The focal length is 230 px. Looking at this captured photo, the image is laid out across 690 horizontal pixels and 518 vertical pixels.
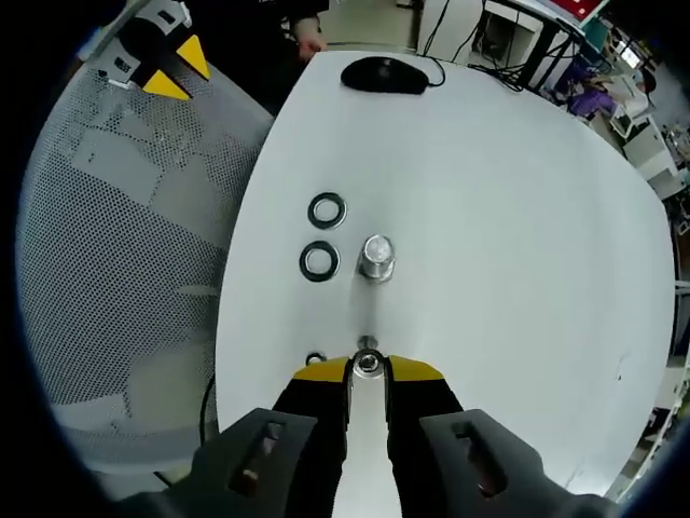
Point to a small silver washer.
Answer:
(367, 363)

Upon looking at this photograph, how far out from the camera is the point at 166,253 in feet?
0.537

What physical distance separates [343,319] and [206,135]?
0.755 ft

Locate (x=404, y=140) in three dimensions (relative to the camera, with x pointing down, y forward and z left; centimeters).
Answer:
(-12.5, 21.4, -4.9)

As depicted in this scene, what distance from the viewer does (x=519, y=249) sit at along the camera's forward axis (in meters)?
0.187

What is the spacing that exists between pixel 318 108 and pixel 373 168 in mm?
117

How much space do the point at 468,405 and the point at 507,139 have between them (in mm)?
304

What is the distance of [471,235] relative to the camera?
0.630 ft

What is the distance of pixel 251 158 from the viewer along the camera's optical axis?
0.765 feet

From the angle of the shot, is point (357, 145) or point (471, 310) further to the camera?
point (357, 145)

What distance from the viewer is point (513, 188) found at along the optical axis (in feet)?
0.655

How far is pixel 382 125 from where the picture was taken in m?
0.220

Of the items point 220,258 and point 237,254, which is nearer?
point 237,254

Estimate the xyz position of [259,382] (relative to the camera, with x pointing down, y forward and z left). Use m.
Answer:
(0.115, 0.175, 0.092)

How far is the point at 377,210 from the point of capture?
20.0 cm

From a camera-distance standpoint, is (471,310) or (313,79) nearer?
(471,310)

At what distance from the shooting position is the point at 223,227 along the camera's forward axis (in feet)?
0.730

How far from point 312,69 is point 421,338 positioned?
0.384 metres
